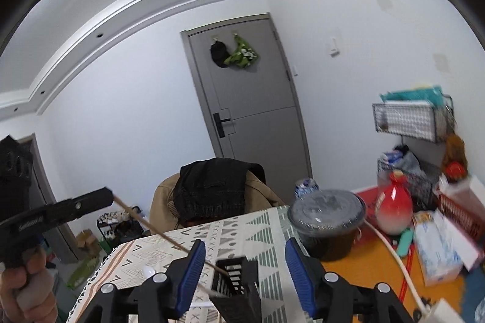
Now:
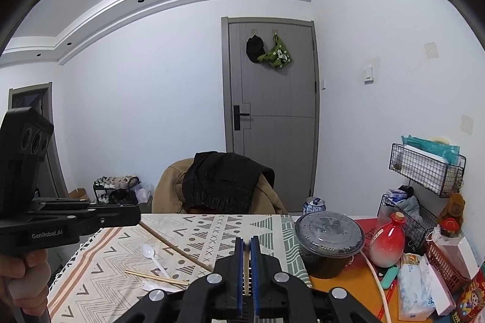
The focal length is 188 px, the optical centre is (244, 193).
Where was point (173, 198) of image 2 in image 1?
[167, 216]
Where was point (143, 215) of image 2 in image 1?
[142, 239]
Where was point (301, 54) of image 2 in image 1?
[266, 47]
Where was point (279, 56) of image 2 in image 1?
[245, 54]
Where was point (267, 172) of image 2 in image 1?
[253, 168]
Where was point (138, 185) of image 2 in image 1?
[140, 214]
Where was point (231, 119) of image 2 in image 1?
[214, 128]
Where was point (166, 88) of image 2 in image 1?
[144, 113]
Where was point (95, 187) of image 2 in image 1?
[99, 225]
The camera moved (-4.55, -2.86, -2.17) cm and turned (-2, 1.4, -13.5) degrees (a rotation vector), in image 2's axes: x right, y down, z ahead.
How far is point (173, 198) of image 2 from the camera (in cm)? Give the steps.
Match in image 1: (167, 216)
Lens distortion: too large to triangulate
Estimated depth ≈ 70.2 cm
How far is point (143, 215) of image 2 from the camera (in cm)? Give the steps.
Match in image 1: (142, 239)
Lens distortion: too large to triangulate
Estimated depth ≈ 65.0 cm
